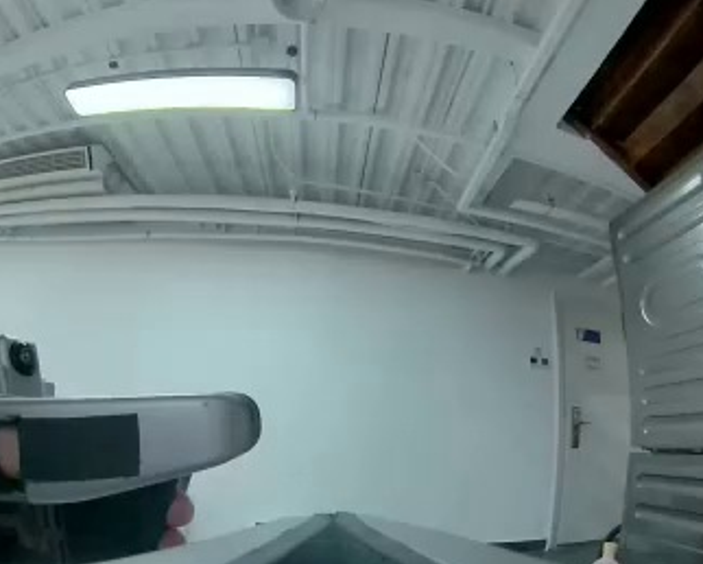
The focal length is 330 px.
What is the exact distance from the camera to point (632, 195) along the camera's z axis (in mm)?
1724

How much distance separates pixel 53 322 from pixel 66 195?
3.346ft

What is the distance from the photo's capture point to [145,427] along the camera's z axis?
83 millimetres

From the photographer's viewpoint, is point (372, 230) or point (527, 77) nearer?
point (527, 77)

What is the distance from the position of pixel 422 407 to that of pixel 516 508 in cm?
103.7

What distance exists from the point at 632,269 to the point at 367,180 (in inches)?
68.18

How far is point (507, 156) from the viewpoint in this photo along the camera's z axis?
171.2 centimetres

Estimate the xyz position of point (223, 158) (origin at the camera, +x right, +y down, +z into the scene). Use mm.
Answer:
(-855, -865, 2185)

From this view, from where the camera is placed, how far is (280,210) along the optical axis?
2168mm

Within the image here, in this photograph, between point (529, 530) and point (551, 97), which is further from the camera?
point (529, 530)

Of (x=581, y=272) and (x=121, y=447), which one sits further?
(x=581, y=272)

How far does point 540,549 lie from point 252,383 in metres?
2.45

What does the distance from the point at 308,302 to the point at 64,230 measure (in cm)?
228.4

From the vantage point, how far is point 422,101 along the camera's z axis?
1736 millimetres

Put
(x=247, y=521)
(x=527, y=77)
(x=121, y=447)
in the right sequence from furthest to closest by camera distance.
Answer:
(x=247, y=521) > (x=527, y=77) > (x=121, y=447)

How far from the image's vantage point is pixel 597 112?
1399 mm

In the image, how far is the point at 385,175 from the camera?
2.28 m

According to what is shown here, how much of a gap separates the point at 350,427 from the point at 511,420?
118.8 cm

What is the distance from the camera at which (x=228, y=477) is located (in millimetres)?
1813

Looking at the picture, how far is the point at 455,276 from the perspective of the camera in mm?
2544

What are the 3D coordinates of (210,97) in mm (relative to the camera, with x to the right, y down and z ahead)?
(-631, -874, 1424)

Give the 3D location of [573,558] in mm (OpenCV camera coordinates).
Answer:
(1576, 1800, 1520)

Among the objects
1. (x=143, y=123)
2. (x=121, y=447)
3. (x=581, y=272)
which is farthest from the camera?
(x=581, y=272)
